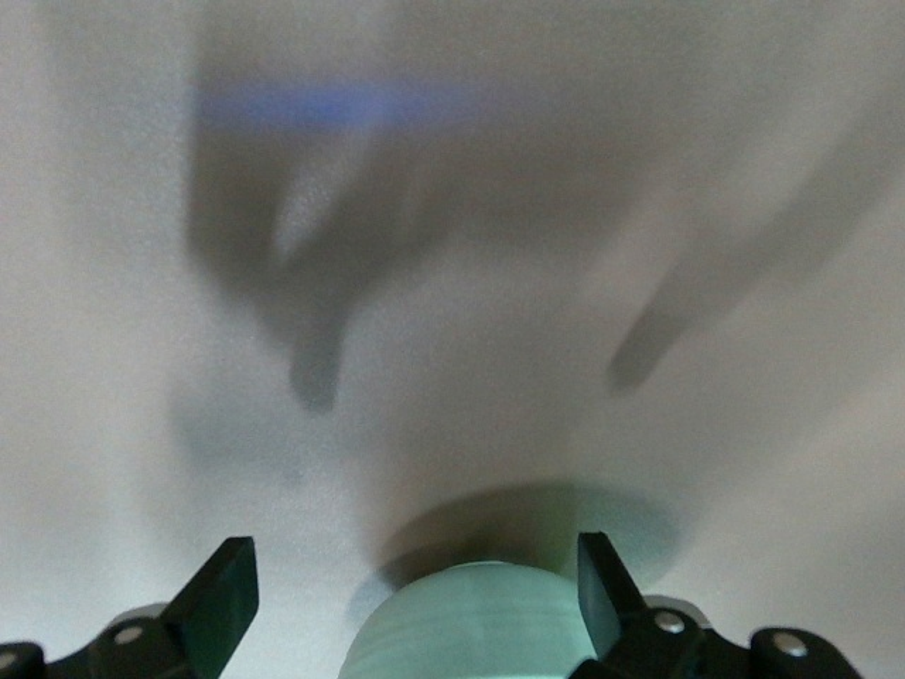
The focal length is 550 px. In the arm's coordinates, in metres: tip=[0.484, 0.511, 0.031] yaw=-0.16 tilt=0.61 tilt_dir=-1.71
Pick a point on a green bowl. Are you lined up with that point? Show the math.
Green bowl: pixel (475, 623)
Spot straight below the gripper: (421, 457)
Error right in the image ≈ 0.017 m
Error up in the image ≈ -0.045 m
Image right, in the arm's axes = (cos(yaw), sin(yaw)) = (cos(-0.16), sin(-0.16)) = (0.987, -0.159)
Image up, in the arm's axes = (-sin(yaw), cos(yaw)) = (0.159, 0.987)
Move = error right × image right + error up × image up = 0.017 × (0.987, -0.159) + (-0.045) × (0.159, 0.987) = (0.010, -0.047) m
New position = tip + move = (0.484, 0.511) + (0.010, -0.047) = (0.494, 0.464) m
Length of the move = √(0.010² + (-0.047)²) = 0.048 m
Lined up (within 0.02 m)? 0.048 ≥ 0.02, so no
